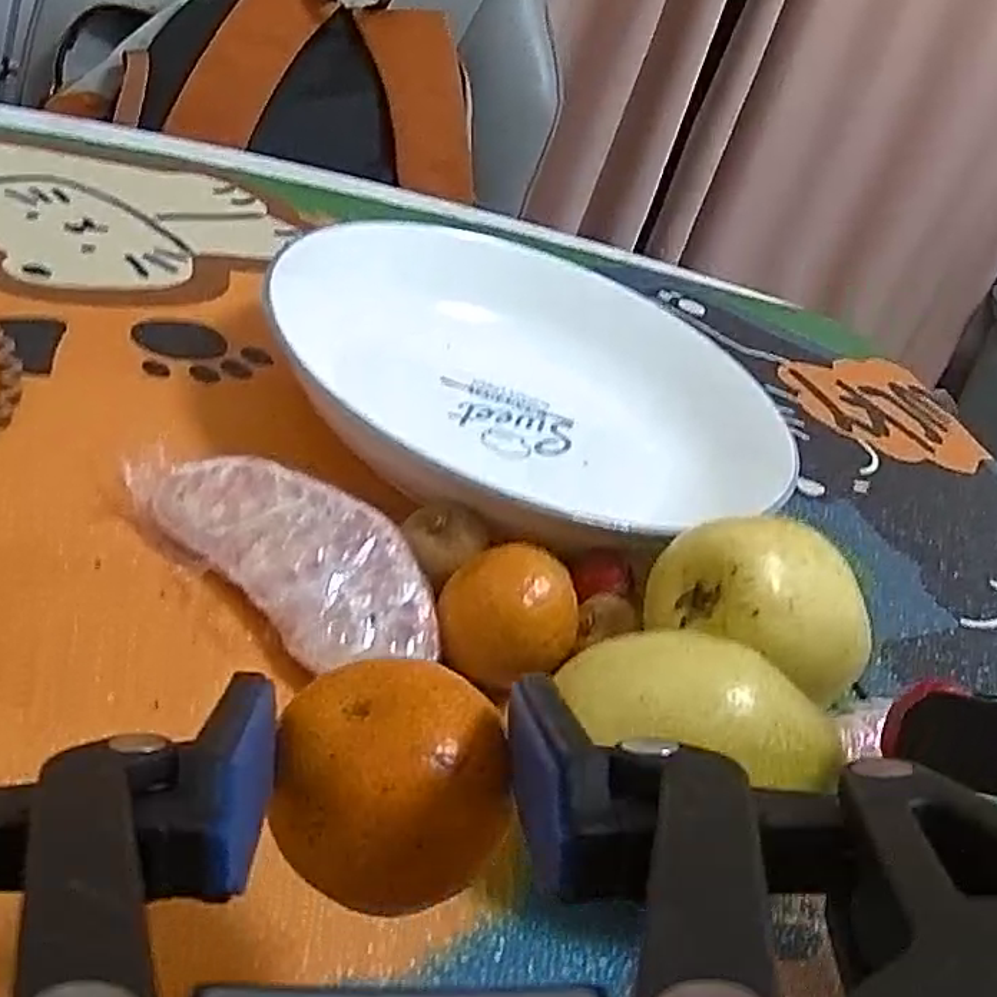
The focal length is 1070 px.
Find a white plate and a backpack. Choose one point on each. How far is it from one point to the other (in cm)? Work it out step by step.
White plate: at (499, 378), depth ≈ 43.0 cm
Backpack: at (348, 82), depth ≈ 82.8 cm
Gap across the image ≈ 27.7 cm
Depth gap = 82.8 - 43.0 = 39.8 cm
Straight-line distance = √(gap across the image² + depth gap²) = √(27.7² + 39.8²) = 48.5 cm
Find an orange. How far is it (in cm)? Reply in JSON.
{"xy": [388, 812], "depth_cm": 12.6}
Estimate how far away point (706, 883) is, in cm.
7.6
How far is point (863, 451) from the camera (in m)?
0.50
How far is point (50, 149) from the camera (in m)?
0.52
